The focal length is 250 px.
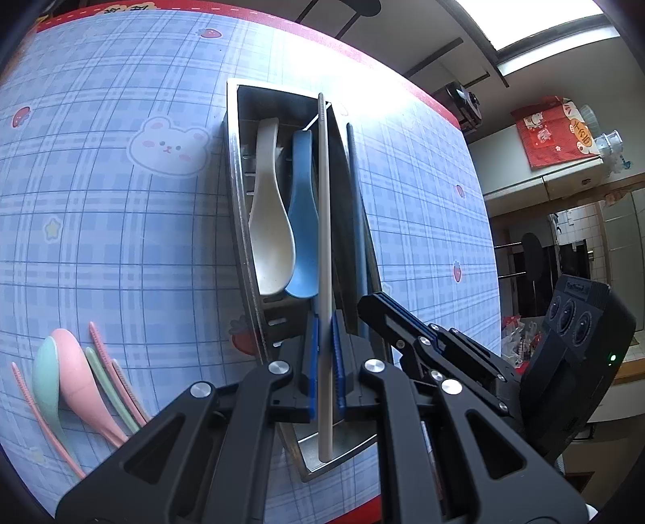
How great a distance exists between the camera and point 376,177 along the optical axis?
25.7cm

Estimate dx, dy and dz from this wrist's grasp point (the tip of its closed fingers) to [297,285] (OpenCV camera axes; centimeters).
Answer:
(-1.6, -1.7, 3.4)

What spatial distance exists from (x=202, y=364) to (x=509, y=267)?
3585 millimetres

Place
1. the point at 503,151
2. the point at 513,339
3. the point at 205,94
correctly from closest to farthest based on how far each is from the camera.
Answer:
1. the point at 205,94
2. the point at 503,151
3. the point at 513,339

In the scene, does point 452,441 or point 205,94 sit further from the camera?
point 205,94

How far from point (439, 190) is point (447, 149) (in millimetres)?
130

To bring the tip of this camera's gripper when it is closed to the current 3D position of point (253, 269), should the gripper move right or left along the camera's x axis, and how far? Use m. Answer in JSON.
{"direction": "left", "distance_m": 0.037}

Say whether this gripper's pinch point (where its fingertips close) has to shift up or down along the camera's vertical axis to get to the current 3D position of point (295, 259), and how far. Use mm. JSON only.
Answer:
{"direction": "up", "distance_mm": 34}

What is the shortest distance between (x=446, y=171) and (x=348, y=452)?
41.4 cm

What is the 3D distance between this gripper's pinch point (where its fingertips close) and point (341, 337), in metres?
0.04

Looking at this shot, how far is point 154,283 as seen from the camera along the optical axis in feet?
0.43

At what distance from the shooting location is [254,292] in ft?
0.42

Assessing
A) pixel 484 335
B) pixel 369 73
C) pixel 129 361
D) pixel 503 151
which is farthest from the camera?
pixel 503 151

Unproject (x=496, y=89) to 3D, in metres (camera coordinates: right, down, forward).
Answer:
(1.100, -1.077, 0.999)

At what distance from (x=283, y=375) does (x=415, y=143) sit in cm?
36.0

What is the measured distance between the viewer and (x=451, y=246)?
1.064 feet

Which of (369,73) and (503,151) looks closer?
(369,73)

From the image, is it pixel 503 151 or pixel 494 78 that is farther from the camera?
pixel 503 151

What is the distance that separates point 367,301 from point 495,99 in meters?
1.83

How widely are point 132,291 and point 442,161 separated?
1.463 feet

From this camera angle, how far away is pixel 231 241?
164 millimetres

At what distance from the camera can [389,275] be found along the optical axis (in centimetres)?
24.2

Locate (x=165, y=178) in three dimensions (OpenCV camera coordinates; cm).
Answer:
(-11.0, -5.6, 14.2)

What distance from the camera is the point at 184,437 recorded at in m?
0.04

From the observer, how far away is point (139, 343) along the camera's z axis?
0.12m

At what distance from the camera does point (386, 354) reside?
17.2 centimetres

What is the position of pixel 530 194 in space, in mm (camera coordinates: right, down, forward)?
(1455, -447, 1237)
